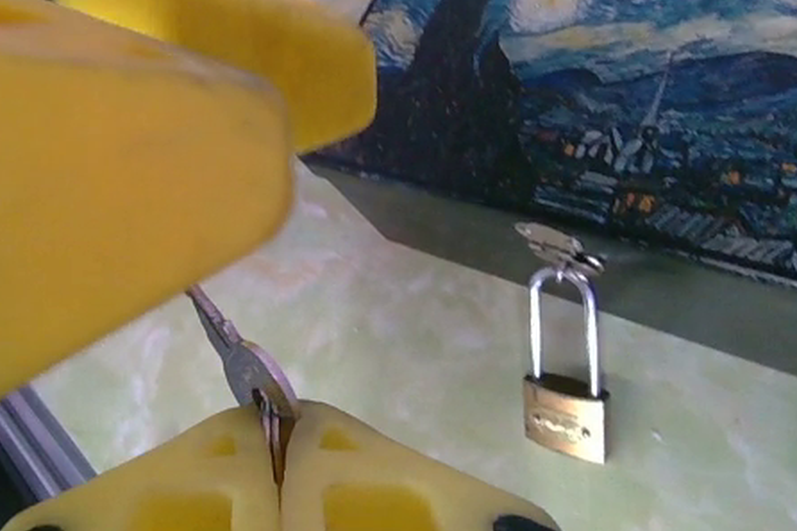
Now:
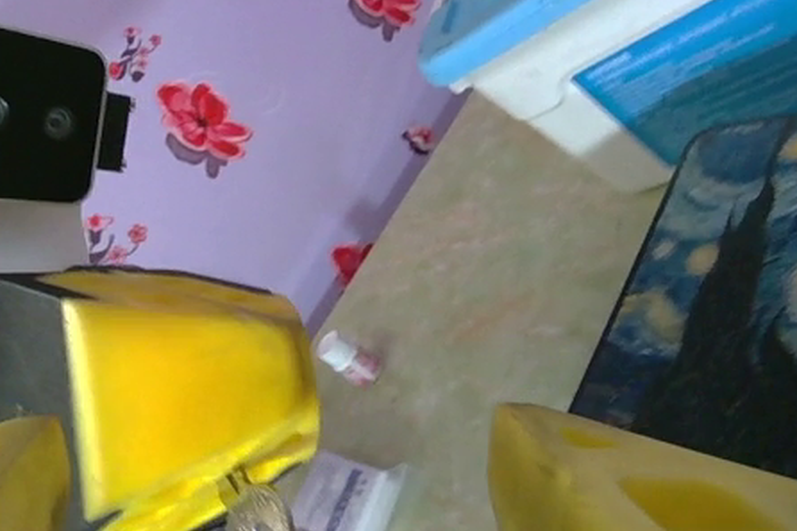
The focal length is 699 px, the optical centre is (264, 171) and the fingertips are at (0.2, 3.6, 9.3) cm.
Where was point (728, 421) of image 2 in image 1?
[445, 118]
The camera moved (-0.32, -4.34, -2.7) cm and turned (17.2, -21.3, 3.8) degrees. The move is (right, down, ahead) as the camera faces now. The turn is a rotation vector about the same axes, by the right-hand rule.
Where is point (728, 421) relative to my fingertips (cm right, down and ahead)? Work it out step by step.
Match in image 1: (445, 118)
Lens distortion: small
Without the rotation = (445, 118) rotated by (-17.2, 21.3, -3.8) degrees = (781, 319)
Shift in y = 319 - 421 = -102 px
Pixels from centre = 319 - 171 = 148 px
Depth = (focal length * move down - pixels from centre * move ahead) / shift = (699 * (-4.34) - 148 * (-2.7)) / (-102) = (-3033.66 - (-399.6)) / (-102) = -2634.06 / (-102) = 25.8 cm
Right of the camera ≈ 17.4 cm
Down from the camera ≈ 9.4 cm
Offset = (right, down, depth) - fingertips = (17.4, 9.4, 25.8) - (0.2, 3.6, 9.3) = (17.2, 5.8, 16.5) cm
Between the fingers? no
